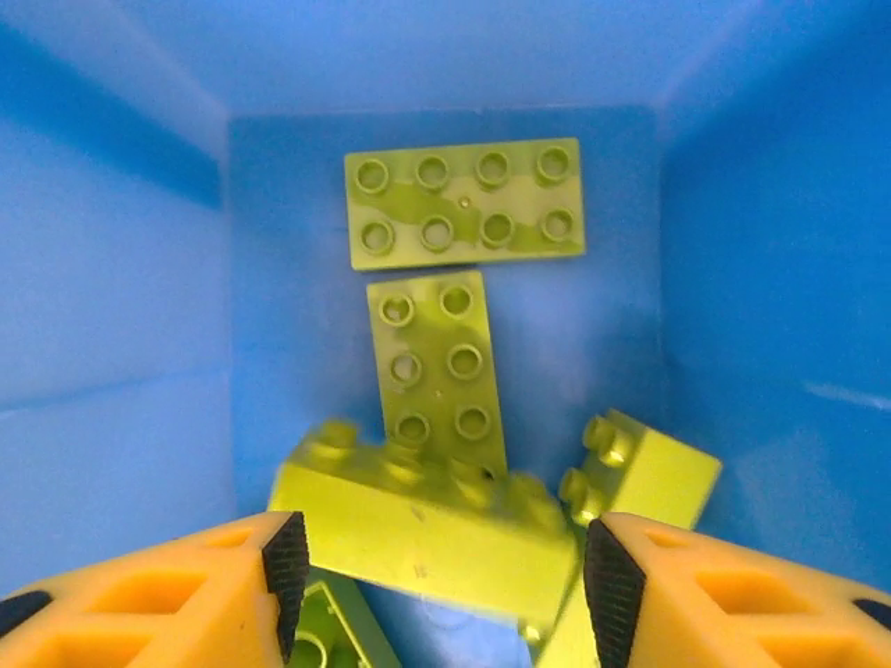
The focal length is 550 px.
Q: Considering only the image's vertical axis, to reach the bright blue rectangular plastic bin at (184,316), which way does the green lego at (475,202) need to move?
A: down
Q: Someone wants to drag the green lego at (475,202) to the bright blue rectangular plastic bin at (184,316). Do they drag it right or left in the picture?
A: left
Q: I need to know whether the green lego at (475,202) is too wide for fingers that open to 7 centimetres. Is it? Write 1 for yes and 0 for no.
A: 0
